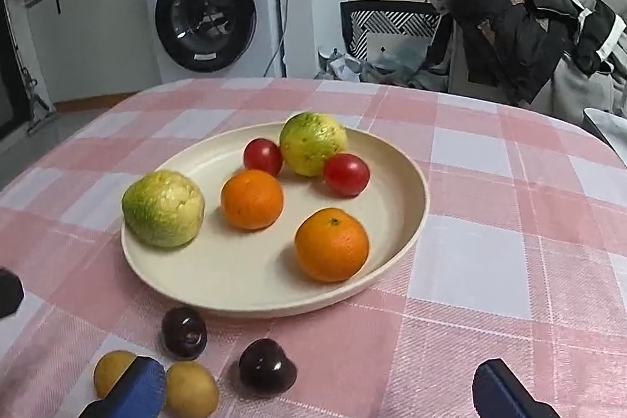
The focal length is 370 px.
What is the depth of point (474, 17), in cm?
86.3
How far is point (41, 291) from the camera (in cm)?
22.8
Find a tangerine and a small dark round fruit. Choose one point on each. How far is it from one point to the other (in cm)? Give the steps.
Tangerine: at (331, 238), depth ≈ 20.2 cm
Small dark round fruit: at (266, 370), depth ≈ 16.2 cm
Gap in the image plane ≈ 6.8 cm
Depth gap = 20.2 - 16.2 = 4.0 cm
Total distance = sqrt(gap in the image plane^2 + depth gap^2) = sqrt(6.8^2 + 4.0^2) = 7.9 cm
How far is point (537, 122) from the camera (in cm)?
40.2
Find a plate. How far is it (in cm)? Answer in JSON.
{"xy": [229, 271], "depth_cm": 23.1}
